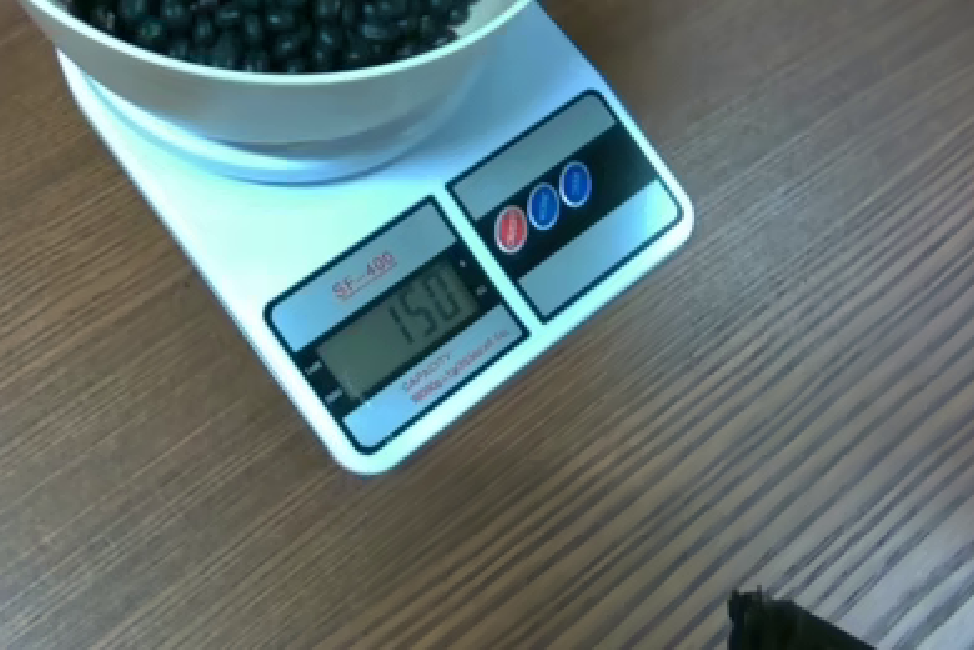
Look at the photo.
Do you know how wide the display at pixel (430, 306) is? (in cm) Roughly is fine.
2 cm

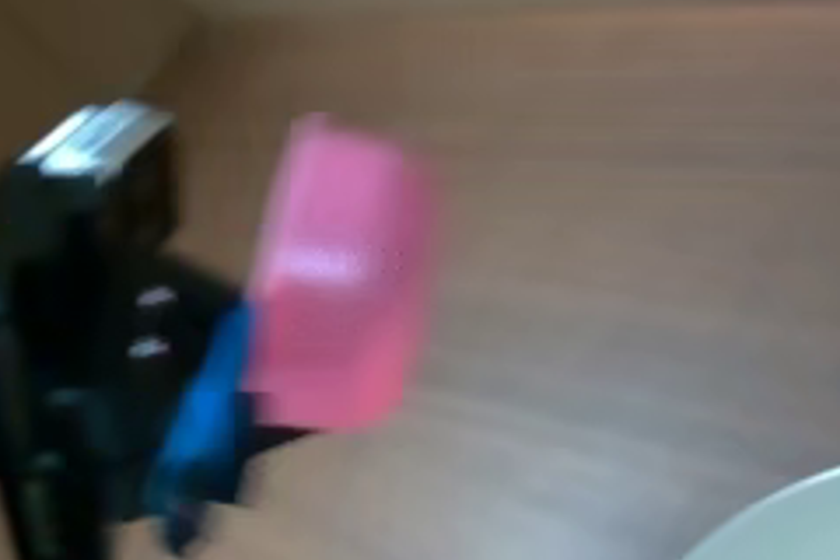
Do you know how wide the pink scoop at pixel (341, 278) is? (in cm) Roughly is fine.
4 cm

